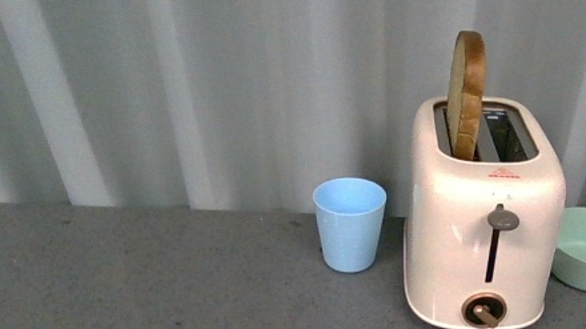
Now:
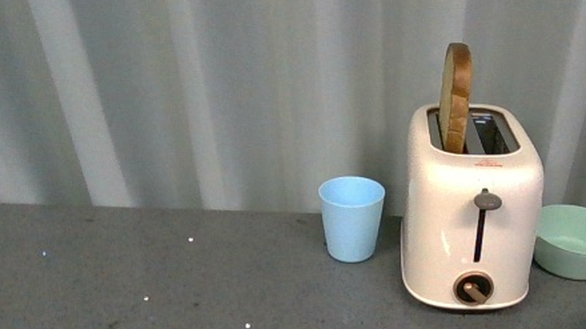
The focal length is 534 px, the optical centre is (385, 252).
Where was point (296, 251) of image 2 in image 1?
[289, 258]
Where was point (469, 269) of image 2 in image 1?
[480, 290]
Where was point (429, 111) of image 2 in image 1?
[436, 105]
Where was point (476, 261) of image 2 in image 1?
[487, 282]
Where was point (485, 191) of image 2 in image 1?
[500, 207]
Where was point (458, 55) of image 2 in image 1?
[471, 47]
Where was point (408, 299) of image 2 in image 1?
[411, 317]
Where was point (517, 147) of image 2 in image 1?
[535, 152]
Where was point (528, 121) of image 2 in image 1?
[543, 116]
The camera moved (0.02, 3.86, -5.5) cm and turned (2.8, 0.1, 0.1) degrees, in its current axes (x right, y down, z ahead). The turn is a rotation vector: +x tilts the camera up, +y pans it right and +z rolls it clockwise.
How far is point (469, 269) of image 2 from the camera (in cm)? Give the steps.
Same point in image 1: (480, 290)
Lens distortion: small
Corrected for the turn = (480, 290) rotated by (-2.8, -0.1, -0.1) degrees = (480, 316)
Shift in y = 316 - 269 = 47 px
Pixels from centre = 316 - 252 = 64 px
Depth = (focal length * move down - pixels from centre * move ahead) / shift = (534 * 3.86 - 64 * (-5.5)) / 47 = (2061.24 - (-352)) / 47 = 2413.24 / 47 = 51.3 cm
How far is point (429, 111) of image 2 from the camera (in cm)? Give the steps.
Same point in image 1: (436, 105)
Lens distortion: small
Corrected for the turn = (436, 105) rotated by (-2.8, -0.1, -0.1) degrees = (434, 133)
Shift in y = 133 - 111 = 22 px
Pixels from centre = 133 - 252 = -119 px
Depth = (focal length * move down - pixels from centre * move ahead) / shift = (534 * 3.86 - (-119) * (-5.5)) / 22 = (2061.24 - 654.5) / 22 = 1406.74 / 22 = 63.9 cm
